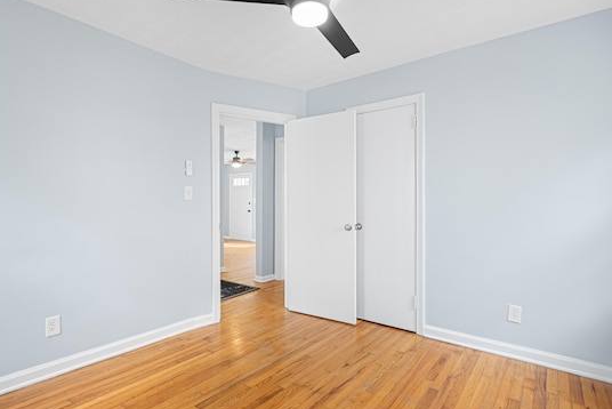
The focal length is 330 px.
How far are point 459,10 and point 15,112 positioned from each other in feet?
9.42

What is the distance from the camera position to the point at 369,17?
2241 mm

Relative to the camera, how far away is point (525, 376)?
2213mm

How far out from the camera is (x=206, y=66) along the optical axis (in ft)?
9.93

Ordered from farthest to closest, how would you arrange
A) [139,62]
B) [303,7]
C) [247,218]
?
[247,218], [139,62], [303,7]

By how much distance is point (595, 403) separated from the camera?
192 centimetres

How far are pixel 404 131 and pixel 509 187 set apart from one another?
96cm

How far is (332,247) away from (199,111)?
1.80m

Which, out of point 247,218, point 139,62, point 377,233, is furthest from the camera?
point 247,218

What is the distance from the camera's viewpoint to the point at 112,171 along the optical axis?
97.1 inches

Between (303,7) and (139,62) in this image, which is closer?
(303,7)

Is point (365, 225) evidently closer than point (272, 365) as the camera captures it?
No

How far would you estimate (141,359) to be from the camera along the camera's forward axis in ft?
7.93

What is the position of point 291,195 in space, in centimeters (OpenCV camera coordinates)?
(-15, -9, 353)

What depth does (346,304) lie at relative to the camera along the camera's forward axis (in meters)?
3.16

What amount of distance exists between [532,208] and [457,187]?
0.53 metres

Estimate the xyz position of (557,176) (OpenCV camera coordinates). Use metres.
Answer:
(1.75, -0.19, 2.32)

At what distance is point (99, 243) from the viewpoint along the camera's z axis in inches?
94.3

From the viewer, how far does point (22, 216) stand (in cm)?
204

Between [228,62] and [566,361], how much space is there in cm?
347

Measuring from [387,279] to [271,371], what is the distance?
139cm

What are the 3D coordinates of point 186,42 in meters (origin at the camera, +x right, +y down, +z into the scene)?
(-0.93, -1.26, 2.59)

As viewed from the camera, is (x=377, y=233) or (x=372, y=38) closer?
(x=372, y=38)
